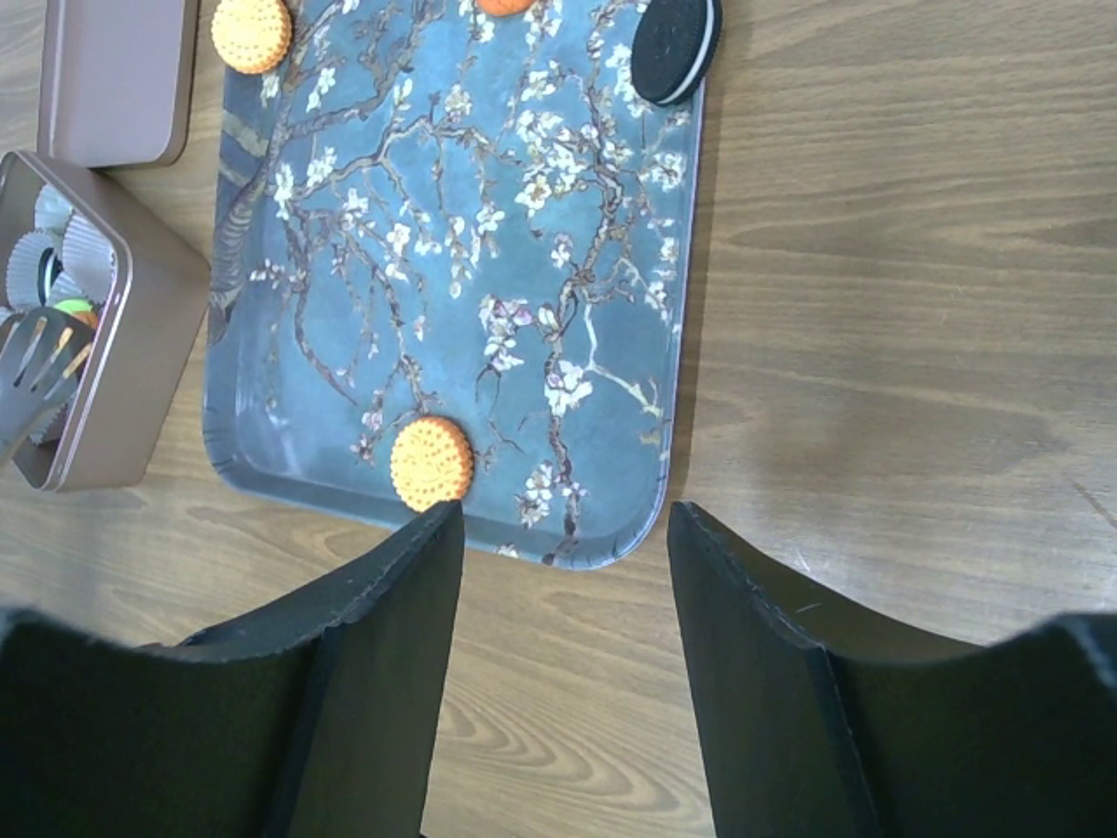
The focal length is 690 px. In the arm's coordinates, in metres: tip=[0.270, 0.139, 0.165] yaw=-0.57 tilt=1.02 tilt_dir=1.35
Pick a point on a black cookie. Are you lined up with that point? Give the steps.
Black cookie: pixel (676, 34)
Going straight down, the gripper lands at: (745, 476)
Error right in the picture ≈ -0.014 m
Error up in the picture ≈ 0.173 m
Picture right, in the arm's axes = (cos(yaw), sin(yaw)) = (cos(-0.57), sin(-0.57)) = (0.842, -0.540)
Picture up, in the arm's axes = (-sin(yaw), cos(yaw)) = (0.540, 0.842)
Move = error right × picture right + error up × picture up = -0.014 × (0.842, -0.540) + 0.173 × (0.540, 0.842) = (0.082, 0.153) m
New position = tip + move = (0.270, 0.139) + (0.082, 0.153) = (0.352, 0.292) m
Length of the move = √(0.082² + 0.153²) = 0.174 m
Lined up (within 0.02 m)? 0.174 ≥ 0.02, so no
